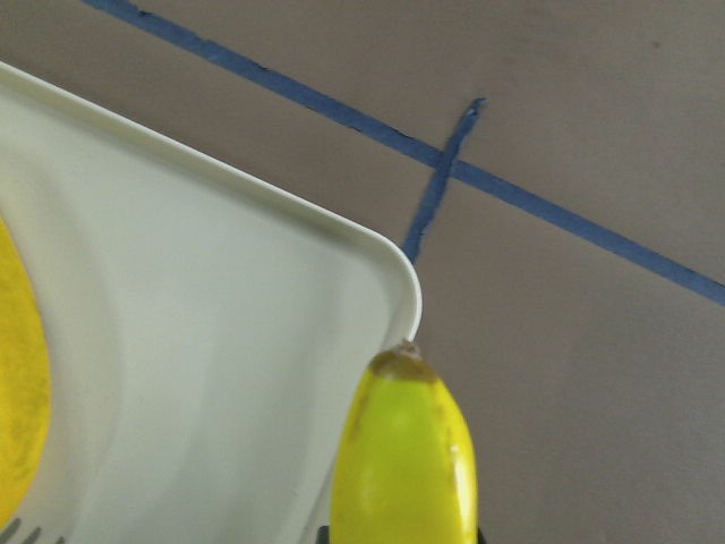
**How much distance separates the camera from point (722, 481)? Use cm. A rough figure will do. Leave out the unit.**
26

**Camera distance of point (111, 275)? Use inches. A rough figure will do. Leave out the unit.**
10

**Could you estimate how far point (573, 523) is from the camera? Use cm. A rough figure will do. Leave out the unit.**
25

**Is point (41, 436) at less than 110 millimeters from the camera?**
No.

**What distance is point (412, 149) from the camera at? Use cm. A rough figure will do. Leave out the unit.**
26

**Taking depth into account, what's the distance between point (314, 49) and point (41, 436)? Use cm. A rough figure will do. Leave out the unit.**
22

